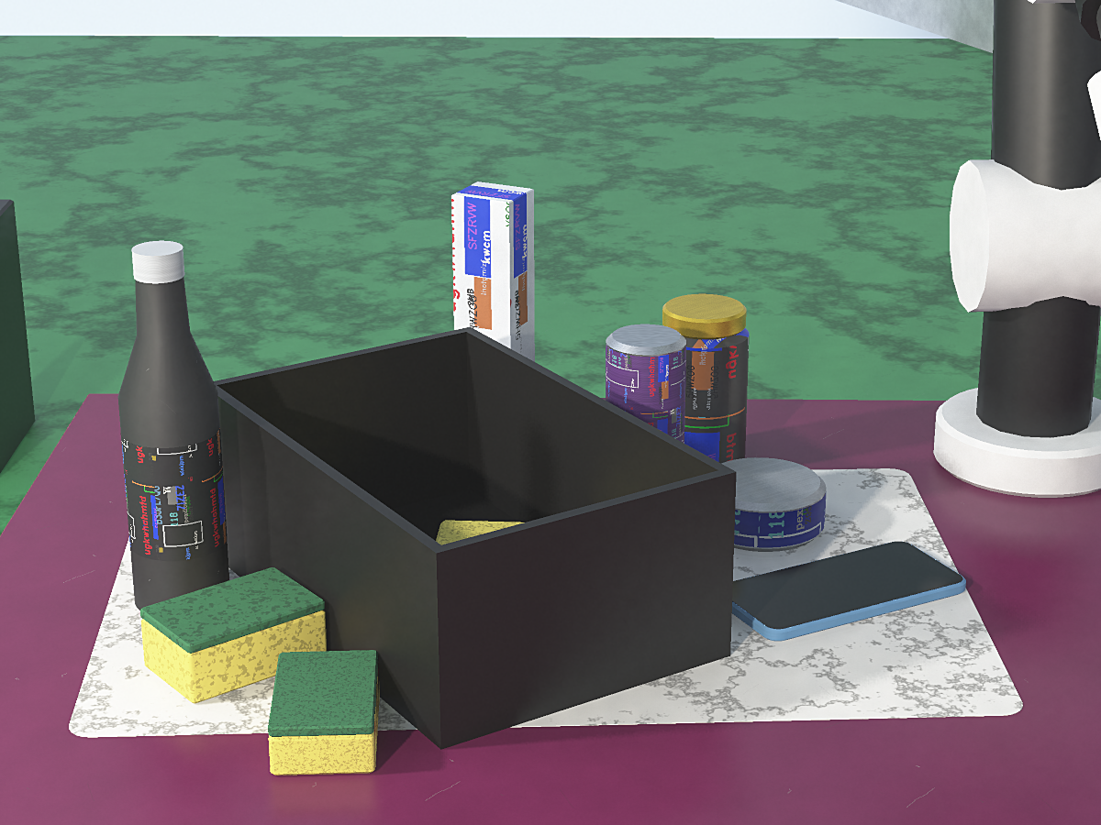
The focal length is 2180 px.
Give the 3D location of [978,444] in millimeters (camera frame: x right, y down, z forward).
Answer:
(299, 22, 1526)

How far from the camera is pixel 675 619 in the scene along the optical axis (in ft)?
4.17

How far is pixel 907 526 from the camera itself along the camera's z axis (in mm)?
1477

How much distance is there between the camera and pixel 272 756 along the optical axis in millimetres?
1174

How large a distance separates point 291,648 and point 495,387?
0.878ft

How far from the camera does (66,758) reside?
1198 millimetres

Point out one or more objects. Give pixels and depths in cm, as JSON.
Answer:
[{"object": "sponge", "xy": [230, 632], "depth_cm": 125.2}, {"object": "can", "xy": [776, 504], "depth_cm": 142.7}]

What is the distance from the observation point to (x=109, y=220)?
13.967 feet

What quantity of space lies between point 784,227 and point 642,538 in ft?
9.91

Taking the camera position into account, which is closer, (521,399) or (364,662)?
(364,662)

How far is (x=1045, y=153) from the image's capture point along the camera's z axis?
147.0 cm

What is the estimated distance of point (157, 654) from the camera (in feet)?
4.18

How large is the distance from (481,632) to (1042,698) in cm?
33.0

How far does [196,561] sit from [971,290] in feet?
1.85

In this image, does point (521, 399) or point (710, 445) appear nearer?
point (521, 399)

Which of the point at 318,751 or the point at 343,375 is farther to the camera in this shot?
the point at 343,375

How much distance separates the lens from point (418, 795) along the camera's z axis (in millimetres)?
1162

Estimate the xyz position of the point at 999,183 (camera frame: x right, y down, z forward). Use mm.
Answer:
(303, -155, 1475)
